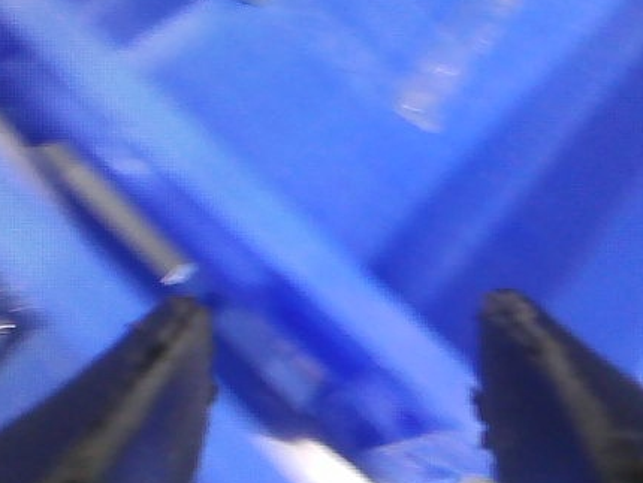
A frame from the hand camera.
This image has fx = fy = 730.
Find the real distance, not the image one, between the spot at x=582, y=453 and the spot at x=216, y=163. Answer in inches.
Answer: approx. 6.8 inches
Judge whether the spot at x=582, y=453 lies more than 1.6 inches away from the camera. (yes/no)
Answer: yes
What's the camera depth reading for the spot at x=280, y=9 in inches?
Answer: approx. 18.2 inches
